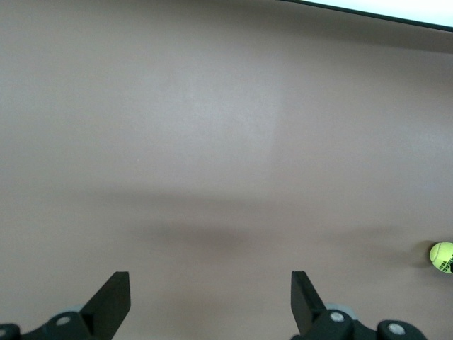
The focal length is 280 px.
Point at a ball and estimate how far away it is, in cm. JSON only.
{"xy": [442, 255], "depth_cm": 60.2}
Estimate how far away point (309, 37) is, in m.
0.549
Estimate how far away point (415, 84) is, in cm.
57.9
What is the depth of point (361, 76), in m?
0.568
